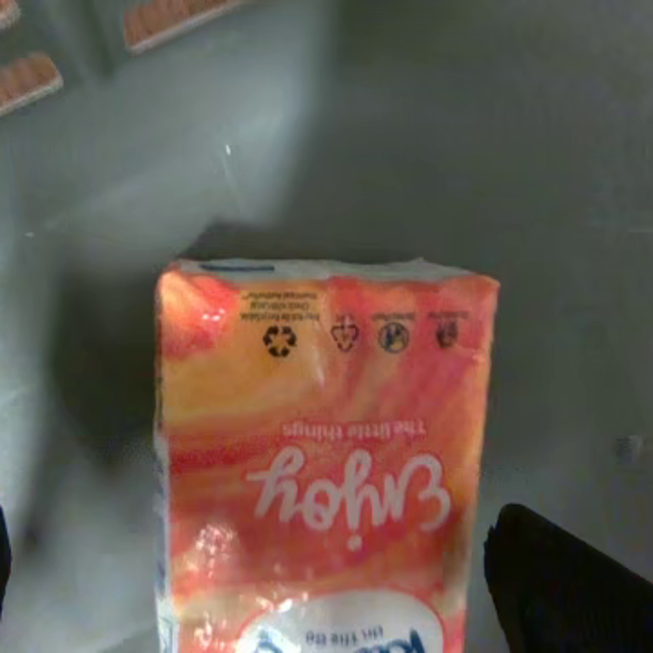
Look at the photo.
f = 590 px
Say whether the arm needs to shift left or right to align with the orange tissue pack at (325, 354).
Right

